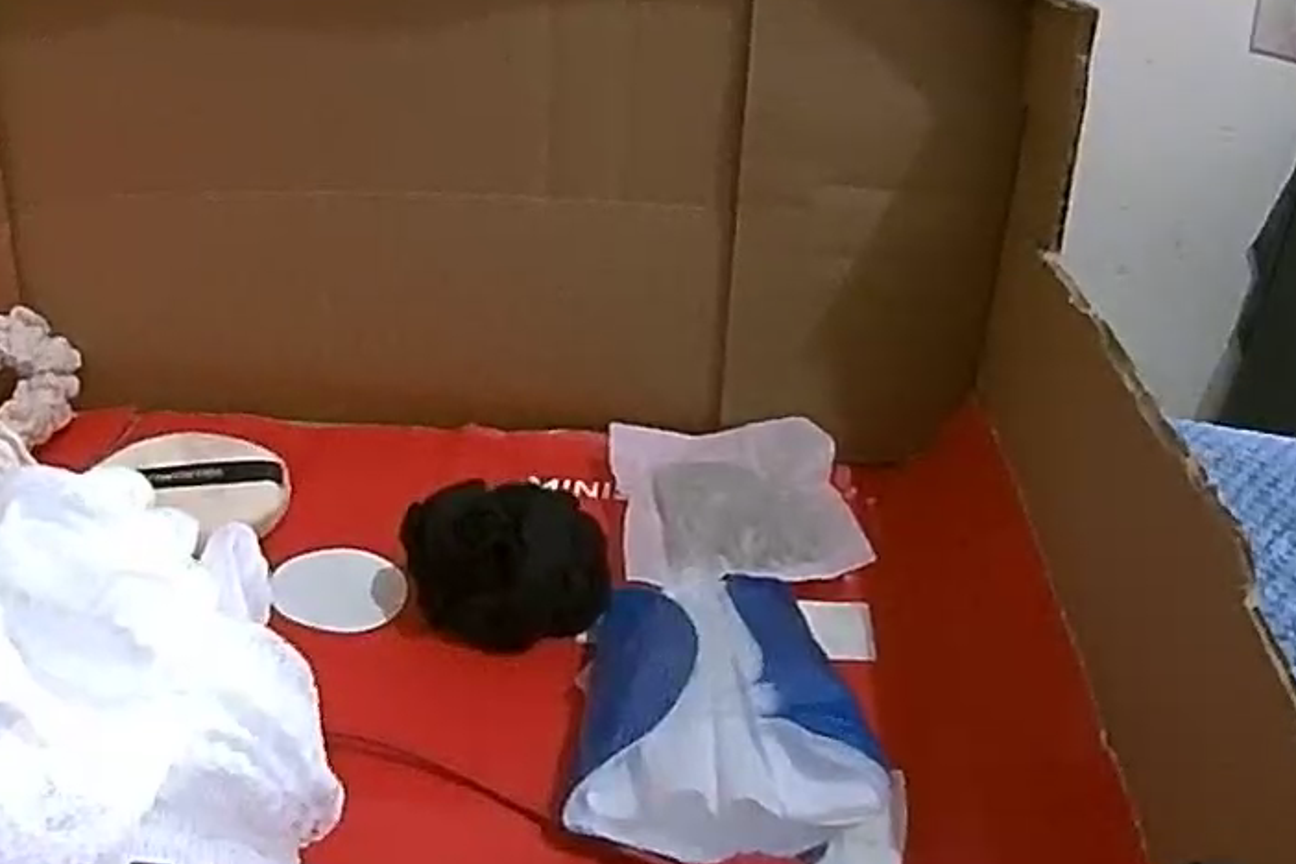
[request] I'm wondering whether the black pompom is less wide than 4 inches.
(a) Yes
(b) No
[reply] a
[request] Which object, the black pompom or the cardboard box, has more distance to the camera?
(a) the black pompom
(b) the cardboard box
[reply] b
